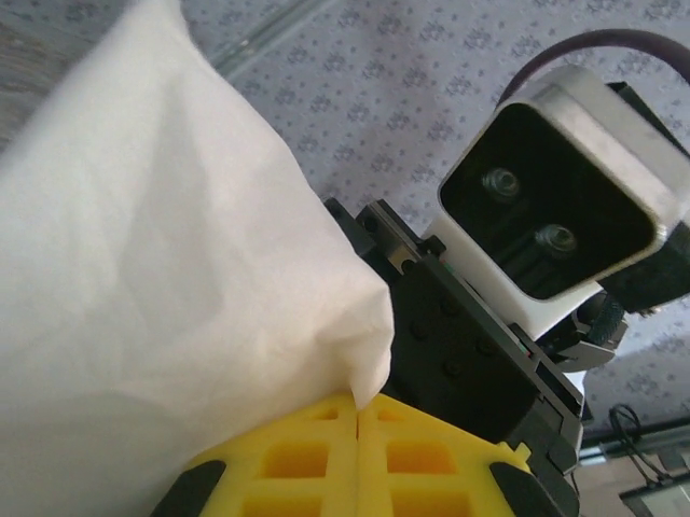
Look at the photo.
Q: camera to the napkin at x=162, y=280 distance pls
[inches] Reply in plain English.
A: In this image, the depth of the napkin at x=162, y=280 is roughly 3.1 inches.
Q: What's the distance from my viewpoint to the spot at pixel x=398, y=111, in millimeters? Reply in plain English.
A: The camera sees the spot at pixel x=398, y=111 at a depth of 841 millimeters.
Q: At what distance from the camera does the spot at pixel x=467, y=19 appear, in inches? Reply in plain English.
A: From where the picture was taken, the spot at pixel x=467, y=19 is about 30.5 inches away.
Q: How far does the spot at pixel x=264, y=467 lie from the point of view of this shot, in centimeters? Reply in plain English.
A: The distance from the camera to the spot at pixel x=264, y=467 is 6.8 centimeters.
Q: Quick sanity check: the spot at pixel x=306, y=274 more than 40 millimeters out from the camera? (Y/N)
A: Y
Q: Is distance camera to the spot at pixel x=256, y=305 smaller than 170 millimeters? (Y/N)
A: Y
